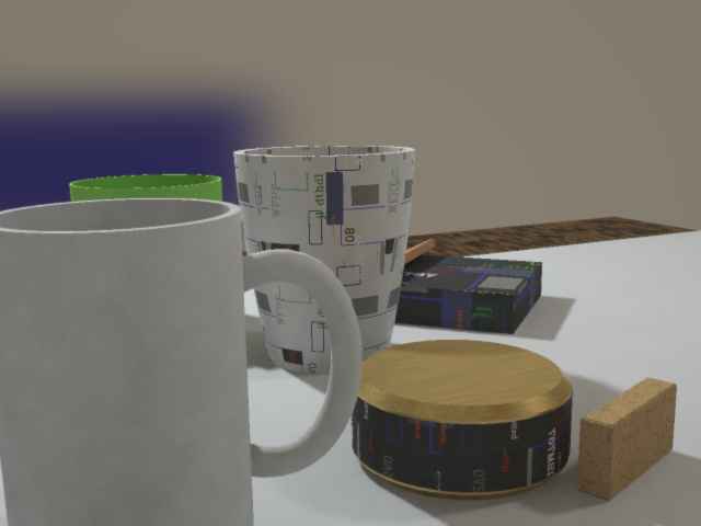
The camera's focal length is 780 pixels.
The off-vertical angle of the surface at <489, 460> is 0°.
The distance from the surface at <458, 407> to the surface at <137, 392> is 11 centimeters.
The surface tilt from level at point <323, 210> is 85°.
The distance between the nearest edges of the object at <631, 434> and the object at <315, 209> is 14 centimeters.
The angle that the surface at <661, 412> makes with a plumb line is 0°.
